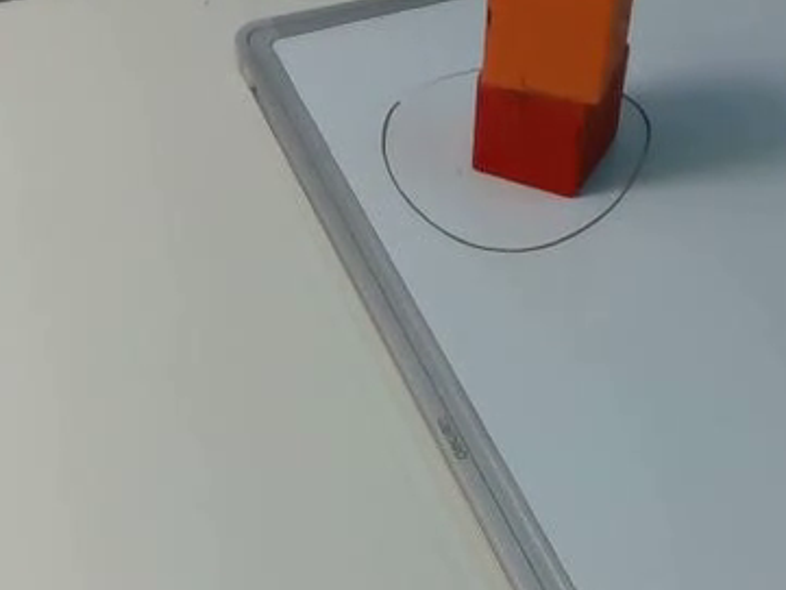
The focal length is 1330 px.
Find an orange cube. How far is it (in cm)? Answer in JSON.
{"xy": [560, 1], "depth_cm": 52.4}
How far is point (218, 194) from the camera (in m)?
0.61
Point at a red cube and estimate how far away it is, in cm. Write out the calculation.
Pixel: (551, 136)
Edges: (474, 111), (617, 125)
Size in the image = √((617 - 474)² + (125 - 111)²) = 144 px
Real size ≈ 6.7 cm
Distance = focal length · real size / size in the image = 1330 · 6.7 / 144 = 61.9 cm
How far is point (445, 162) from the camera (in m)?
0.61
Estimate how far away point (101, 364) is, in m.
0.54
